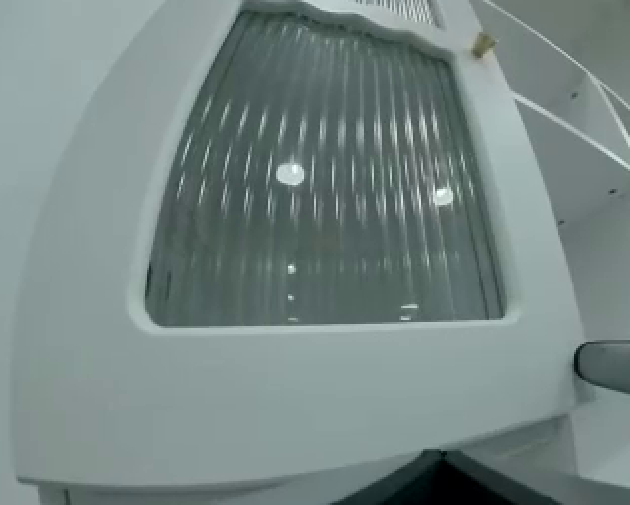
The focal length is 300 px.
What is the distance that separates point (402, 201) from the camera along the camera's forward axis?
16.9cm

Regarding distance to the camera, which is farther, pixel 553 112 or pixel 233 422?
pixel 553 112

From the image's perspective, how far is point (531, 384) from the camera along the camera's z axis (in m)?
0.116

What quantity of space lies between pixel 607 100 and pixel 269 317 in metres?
0.762

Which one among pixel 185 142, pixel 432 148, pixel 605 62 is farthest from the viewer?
pixel 605 62

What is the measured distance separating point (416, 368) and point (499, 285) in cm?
7.8

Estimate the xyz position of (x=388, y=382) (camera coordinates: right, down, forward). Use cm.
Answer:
(2.8, 5.3, 11.3)

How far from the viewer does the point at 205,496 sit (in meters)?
0.114

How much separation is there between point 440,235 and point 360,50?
165mm

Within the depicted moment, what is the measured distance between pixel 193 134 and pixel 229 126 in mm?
19

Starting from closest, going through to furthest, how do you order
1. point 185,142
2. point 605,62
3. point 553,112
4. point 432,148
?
point 185,142 → point 432,148 → point 553,112 → point 605,62

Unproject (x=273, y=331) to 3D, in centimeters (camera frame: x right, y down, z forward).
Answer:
(-1.7, 3.0, 11.9)

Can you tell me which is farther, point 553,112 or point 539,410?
point 553,112

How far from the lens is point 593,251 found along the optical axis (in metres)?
0.410

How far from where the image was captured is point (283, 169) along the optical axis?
165 mm

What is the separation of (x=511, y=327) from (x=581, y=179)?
418mm

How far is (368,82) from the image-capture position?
0.678 feet

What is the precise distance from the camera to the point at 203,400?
0.124m

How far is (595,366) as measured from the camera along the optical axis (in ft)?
0.343

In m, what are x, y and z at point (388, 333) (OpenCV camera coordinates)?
(0.030, 0.034, 0.121)

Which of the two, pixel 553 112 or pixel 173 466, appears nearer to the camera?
pixel 173 466

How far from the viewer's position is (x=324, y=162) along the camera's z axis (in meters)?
0.171

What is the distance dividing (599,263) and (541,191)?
1.398ft
